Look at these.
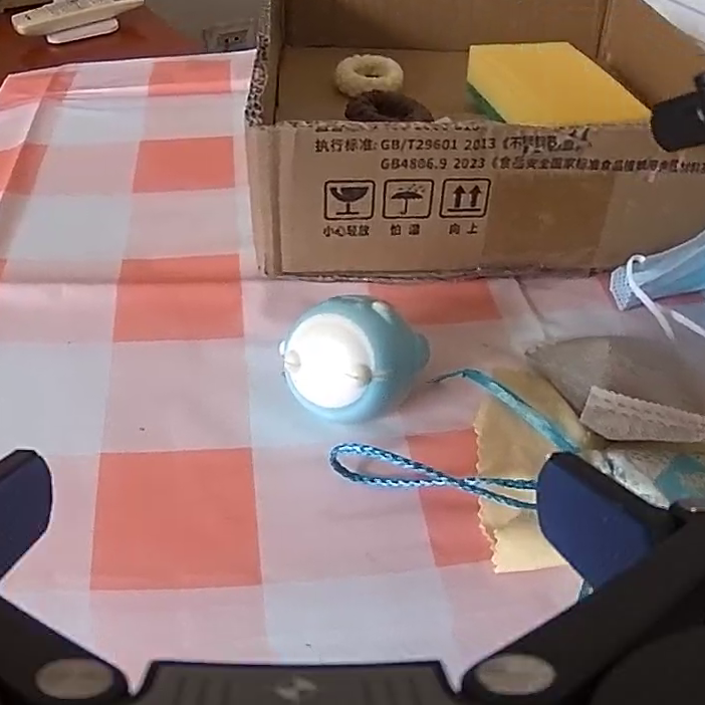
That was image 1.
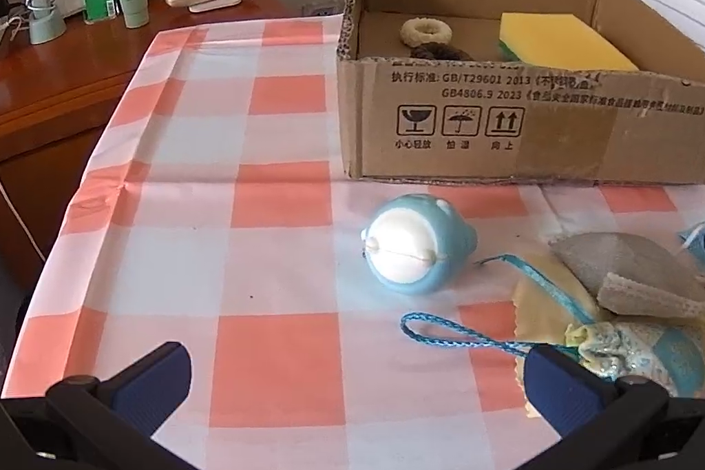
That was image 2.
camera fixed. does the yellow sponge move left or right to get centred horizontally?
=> Left
